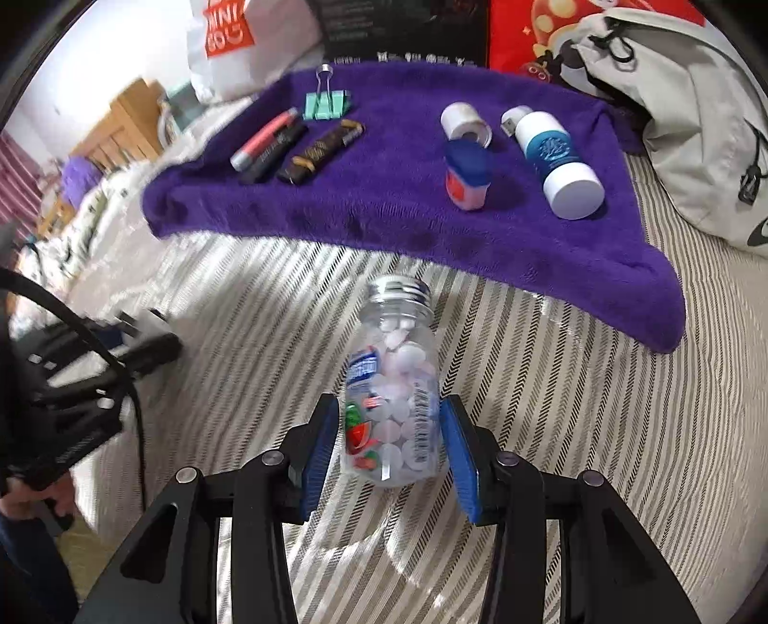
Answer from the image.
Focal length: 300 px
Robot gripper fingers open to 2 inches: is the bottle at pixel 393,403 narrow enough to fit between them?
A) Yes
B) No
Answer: A
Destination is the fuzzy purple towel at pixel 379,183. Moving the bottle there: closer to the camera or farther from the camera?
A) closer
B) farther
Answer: B
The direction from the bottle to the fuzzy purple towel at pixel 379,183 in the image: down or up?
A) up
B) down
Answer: A
